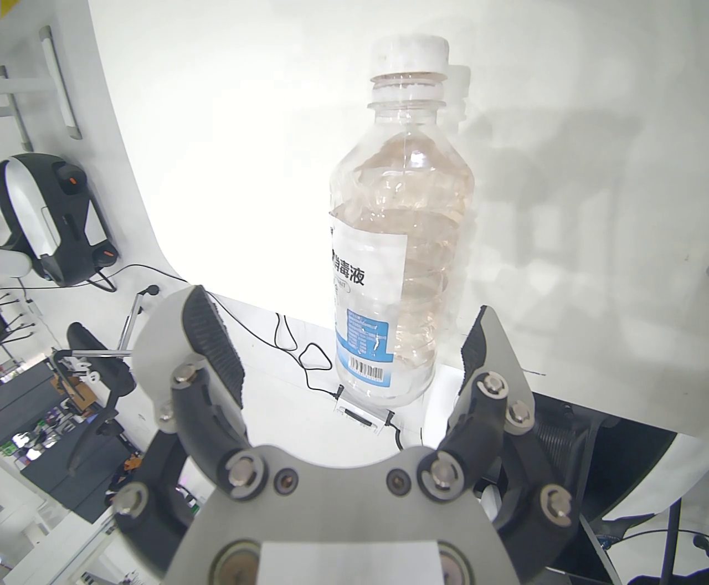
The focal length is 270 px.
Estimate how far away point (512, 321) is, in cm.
16.6
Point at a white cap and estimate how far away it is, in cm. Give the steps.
Location: (400, 54)
Edge pixels: (407, 34), (410, 72)
Span in pixels = √((410 − 407)² + (72 − 34)²) = 38 px
Actual span ≈ 1.1 cm
Depth = focal length × actual span / span in pixels = 270 × 1.1 / 38 = 7.8 cm
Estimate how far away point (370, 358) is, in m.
0.13
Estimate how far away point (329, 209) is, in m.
0.18
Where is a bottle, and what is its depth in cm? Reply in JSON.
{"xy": [400, 194], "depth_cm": 9.7}
